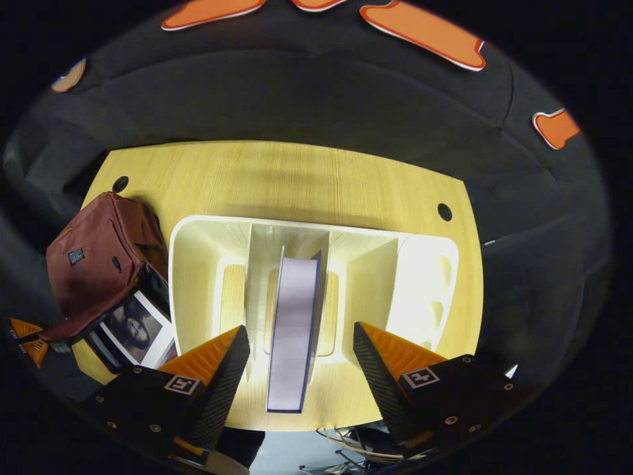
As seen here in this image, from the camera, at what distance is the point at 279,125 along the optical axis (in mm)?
349

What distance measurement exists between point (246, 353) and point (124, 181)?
544 millimetres

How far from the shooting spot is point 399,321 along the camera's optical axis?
0.229 metres

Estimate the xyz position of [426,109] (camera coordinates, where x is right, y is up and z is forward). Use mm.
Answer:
(187, 234, 247)

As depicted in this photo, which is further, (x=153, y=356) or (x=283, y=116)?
(x=283, y=116)

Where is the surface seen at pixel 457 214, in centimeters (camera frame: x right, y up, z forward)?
(41.9, 8.0, 52.2)

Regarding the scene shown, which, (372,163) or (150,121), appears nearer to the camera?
(150,121)

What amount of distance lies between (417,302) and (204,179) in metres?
0.468

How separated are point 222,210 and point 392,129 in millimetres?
381

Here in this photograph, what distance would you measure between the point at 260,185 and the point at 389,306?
35.7cm

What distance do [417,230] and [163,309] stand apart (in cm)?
55.3

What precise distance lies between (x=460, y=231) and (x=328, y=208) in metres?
0.397

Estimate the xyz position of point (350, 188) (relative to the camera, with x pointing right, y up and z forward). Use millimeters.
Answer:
(79, 126, 465)

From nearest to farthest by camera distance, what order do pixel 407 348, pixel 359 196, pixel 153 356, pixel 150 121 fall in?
pixel 407 348 < pixel 153 356 < pixel 150 121 < pixel 359 196

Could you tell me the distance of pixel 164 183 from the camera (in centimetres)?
37.5

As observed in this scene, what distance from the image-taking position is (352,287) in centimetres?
36.2

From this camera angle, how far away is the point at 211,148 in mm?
416

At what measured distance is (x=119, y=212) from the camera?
213 millimetres

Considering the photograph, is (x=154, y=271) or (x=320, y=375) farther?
(x=320, y=375)

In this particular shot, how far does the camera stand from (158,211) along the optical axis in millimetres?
357

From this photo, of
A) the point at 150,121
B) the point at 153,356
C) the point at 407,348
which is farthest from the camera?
the point at 150,121

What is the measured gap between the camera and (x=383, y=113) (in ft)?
0.941

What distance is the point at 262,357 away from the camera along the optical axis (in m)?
0.311
